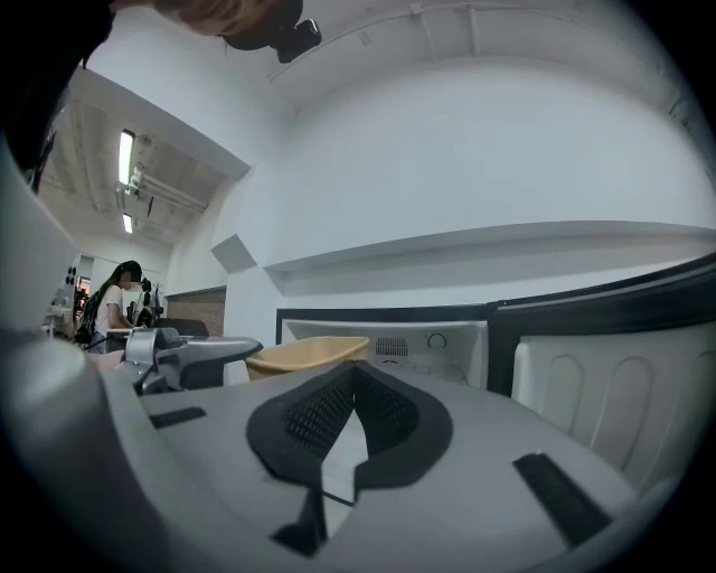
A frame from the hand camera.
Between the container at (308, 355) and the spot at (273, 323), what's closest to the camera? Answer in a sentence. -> Between the container at (308, 355) and the spot at (273, 323), the one more in the foreground is the container at (308, 355).
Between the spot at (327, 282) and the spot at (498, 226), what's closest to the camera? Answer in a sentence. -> Between the spot at (327, 282) and the spot at (498, 226), the one more in the foreground is the spot at (498, 226).
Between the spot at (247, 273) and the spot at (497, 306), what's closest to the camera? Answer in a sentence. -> Between the spot at (247, 273) and the spot at (497, 306), the one more in the foreground is the spot at (497, 306).
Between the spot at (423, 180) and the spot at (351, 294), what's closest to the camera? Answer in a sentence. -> Between the spot at (423, 180) and the spot at (351, 294), the one more in the foreground is the spot at (423, 180).
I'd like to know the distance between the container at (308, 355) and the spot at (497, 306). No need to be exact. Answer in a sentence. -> The distance from the container at (308, 355) to the spot at (497, 306) is 271 millimetres.
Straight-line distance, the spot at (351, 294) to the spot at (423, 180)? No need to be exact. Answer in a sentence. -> Taking depth into account, the spot at (351, 294) and the spot at (423, 180) are 551 millimetres apart.
